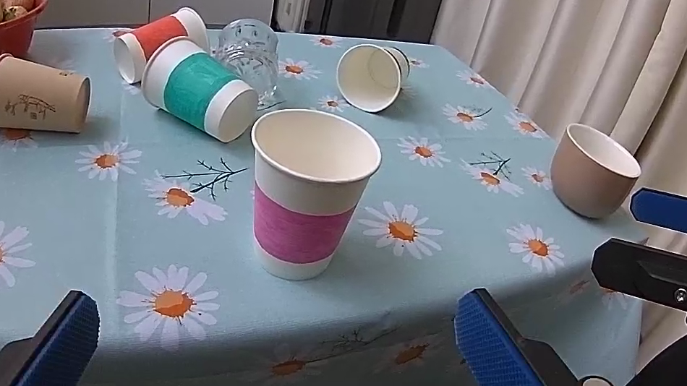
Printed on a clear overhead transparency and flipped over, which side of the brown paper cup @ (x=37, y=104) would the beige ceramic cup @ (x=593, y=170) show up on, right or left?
left
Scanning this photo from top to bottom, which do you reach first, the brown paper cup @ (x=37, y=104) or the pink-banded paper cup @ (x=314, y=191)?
the brown paper cup
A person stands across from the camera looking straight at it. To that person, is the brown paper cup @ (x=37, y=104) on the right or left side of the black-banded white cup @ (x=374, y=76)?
right
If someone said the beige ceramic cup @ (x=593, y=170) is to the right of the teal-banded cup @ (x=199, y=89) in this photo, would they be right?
yes
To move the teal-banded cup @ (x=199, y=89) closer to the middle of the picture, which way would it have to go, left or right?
right
